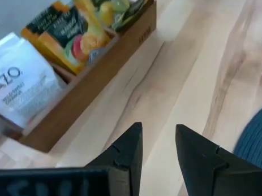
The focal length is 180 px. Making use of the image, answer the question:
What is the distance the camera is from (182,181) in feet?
0.611

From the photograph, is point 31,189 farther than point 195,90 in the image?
No

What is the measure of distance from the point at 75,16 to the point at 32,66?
0.232 feet

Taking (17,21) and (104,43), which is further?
(17,21)

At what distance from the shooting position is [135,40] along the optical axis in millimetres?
260

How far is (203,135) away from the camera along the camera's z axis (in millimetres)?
206

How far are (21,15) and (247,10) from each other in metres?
1.975

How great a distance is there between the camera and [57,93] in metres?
0.208

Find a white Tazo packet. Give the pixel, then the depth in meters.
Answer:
[10,88], 0.185 meters

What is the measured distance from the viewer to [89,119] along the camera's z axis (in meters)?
0.233

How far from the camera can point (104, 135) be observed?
0.722ft

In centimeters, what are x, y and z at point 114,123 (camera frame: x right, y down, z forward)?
(-2.0, 3.1, 22.6)

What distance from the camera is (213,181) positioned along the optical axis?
0.061 m

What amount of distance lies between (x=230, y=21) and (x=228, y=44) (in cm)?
5.4

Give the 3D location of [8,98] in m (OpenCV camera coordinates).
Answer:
(-0.118, 0.000, 0.185)

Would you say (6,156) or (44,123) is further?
(6,156)

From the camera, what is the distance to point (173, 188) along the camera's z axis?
0.604 feet

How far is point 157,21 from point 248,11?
154 millimetres
